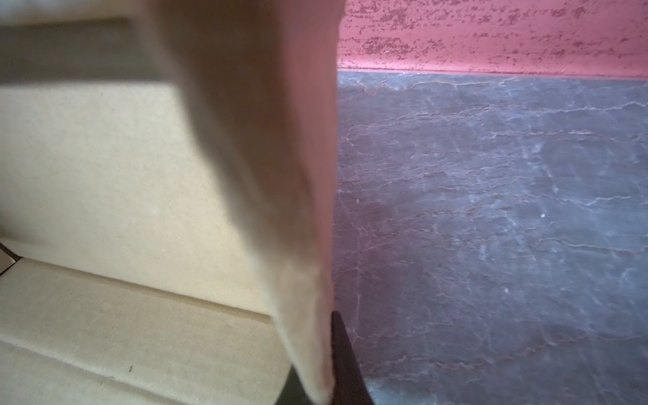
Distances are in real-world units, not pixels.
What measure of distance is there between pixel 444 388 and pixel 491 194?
0.424 ft

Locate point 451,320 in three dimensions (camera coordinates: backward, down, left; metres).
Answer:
(-0.143, 0.073, -0.082)

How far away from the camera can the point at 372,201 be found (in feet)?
0.607

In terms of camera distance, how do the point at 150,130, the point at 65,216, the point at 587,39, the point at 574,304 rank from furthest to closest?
the point at 587,39 > the point at 574,304 > the point at 65,216 > the point at 150,130

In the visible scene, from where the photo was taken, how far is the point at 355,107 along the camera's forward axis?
0.768ft

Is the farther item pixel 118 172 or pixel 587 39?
pixel 587 39

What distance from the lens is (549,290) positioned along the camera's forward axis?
144 mm

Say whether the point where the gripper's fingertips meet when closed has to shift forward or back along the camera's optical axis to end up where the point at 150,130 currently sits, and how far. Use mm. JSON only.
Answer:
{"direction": "back", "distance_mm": 18}

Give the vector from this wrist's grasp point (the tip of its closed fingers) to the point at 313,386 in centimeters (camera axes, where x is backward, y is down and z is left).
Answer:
(3.4, -0.3, 0.1)

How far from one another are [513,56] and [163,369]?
1.284 ft

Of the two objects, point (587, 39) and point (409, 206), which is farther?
point (587, 39)

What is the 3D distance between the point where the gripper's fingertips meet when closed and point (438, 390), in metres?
0.092

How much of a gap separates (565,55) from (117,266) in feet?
1.369

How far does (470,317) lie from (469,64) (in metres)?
0.247

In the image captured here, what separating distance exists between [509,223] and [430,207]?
54 millimetres

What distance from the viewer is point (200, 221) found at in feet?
0.322

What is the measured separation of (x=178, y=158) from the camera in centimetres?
8.1

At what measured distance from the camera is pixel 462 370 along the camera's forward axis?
0.131 m

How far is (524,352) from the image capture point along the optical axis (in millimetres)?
132

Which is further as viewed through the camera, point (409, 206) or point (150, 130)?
point (409, 206)

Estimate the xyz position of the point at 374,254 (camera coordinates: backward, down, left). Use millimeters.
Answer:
(-166, 40, -40)

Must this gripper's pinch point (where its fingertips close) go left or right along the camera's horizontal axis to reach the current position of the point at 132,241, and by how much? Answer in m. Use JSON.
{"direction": "left", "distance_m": 0.095}

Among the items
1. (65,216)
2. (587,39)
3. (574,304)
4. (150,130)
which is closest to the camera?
(150,130)

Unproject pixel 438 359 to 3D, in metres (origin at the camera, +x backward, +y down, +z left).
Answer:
(-0.135, 0.090, -0.070)

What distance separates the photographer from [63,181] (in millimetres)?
101

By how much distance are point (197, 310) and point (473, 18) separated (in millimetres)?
330

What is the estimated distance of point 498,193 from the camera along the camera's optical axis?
0.176 meters
